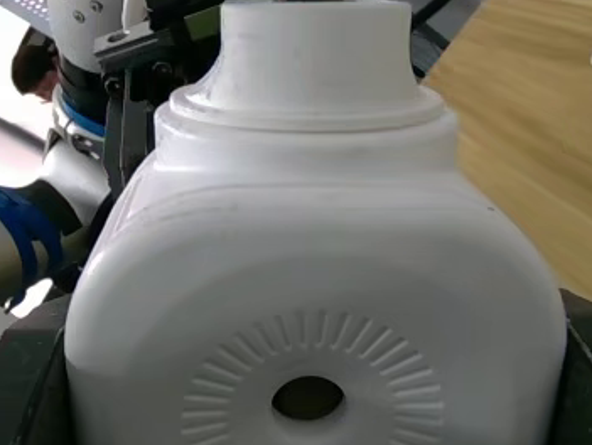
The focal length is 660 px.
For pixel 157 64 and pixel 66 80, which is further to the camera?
pixel 66 80

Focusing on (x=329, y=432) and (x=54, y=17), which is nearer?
(x=329, y=432)

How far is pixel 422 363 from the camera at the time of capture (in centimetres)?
7.4

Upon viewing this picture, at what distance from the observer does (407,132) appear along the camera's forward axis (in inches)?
2.89

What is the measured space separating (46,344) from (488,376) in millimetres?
50

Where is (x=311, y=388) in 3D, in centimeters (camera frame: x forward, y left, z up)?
(7.7, -0.2, -2.0)

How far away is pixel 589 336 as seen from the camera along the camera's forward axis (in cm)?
7.7

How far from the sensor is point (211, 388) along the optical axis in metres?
0.07

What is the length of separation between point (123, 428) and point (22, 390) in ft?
0.04

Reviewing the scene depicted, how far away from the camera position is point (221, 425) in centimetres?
7.5

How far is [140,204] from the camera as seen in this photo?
73 mm

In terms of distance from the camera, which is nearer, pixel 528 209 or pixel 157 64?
pixel 157 64

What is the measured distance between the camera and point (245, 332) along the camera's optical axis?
7.1cm

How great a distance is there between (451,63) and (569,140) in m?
0.21

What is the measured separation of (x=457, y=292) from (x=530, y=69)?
0.53 meters

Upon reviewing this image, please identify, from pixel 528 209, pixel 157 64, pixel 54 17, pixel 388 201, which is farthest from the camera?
pixel 528 209

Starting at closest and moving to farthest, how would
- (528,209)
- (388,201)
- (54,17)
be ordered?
(388,201), (54,17), (528,209)

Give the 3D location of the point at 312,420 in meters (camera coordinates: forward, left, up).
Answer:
(0.079, -0.002, -0.024)

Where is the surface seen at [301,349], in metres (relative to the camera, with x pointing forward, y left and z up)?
(0.072, -0.001, -0.014)

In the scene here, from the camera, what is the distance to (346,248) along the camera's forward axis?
0.07 meters

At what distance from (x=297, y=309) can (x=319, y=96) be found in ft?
0.07

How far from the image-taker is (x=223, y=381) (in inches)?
2.86

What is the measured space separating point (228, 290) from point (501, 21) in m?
0.62
